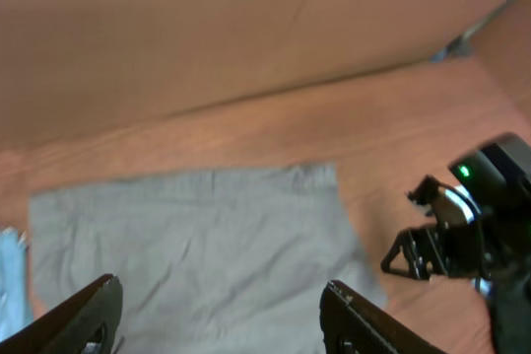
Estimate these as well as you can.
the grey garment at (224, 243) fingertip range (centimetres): 43
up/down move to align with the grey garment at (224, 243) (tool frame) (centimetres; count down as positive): 25
